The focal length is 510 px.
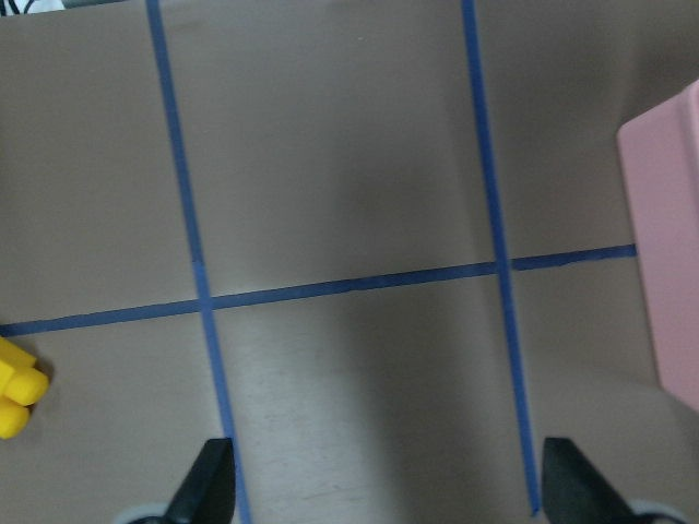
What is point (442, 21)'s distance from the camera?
0.39m

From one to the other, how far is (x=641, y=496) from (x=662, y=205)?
9.74 inches

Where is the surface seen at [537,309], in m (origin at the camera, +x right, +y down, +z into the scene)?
(0.150, 0.037, 0.410)

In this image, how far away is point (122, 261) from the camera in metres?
0.40

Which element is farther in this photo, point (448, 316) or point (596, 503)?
point (448, 316)

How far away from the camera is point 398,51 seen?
0.40 meters

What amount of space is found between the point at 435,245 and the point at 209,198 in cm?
18.3

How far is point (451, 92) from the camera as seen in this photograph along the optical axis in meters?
0.40

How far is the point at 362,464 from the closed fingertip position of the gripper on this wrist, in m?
0.28

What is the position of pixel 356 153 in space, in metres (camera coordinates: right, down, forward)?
(0.003, -0.088, 0.400)

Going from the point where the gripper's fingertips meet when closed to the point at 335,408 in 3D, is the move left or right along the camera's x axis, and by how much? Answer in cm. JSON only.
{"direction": "left", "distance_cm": 2.6}

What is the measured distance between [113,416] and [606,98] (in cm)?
47.1

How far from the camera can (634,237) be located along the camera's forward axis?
1.333ft

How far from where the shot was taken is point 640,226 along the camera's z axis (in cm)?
39.1

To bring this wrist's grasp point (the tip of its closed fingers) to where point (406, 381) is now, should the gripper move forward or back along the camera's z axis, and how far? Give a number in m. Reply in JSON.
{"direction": "forward", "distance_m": 0.254}

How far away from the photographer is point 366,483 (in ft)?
1.38

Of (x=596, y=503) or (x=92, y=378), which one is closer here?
(x=596, y=503)

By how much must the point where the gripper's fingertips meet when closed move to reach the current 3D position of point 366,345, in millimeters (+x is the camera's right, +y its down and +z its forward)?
(-1, 9, 251)

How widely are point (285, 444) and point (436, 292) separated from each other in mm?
176

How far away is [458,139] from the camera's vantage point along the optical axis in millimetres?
400

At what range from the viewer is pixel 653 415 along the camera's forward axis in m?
0.42

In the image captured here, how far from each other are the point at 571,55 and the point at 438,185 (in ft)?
0.47

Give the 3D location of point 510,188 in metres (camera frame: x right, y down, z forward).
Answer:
(0.126, -0.060, 0.403)

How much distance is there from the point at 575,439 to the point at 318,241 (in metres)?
0.27
